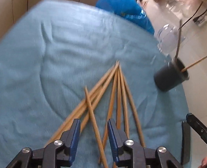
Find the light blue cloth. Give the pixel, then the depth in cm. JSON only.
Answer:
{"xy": [32, 63], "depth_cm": 18.8}

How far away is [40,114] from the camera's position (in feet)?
0.504

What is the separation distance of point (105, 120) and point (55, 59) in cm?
16.5

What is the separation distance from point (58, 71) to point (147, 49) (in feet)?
1.189

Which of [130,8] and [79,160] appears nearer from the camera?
[79,160]

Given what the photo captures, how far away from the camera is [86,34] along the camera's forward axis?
299 mm

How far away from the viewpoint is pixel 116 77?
0.255 meters

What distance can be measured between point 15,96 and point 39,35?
0.566ft

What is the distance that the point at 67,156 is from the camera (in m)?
0.065

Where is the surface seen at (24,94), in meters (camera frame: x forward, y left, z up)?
(0.155, 0.139, -0.015)

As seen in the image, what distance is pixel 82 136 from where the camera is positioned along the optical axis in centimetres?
16.6

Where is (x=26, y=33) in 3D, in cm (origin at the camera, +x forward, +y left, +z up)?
(21.6, 20.1, 14.4)

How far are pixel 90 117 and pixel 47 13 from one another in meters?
0.369

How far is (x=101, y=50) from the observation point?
0.949 ft

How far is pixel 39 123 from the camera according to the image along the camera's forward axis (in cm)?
14.5

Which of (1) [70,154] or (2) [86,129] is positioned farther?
(2) [86,129]

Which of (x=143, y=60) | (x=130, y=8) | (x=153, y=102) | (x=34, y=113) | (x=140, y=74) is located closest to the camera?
(x=34, y=113)

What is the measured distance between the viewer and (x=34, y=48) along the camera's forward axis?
0.205 metres
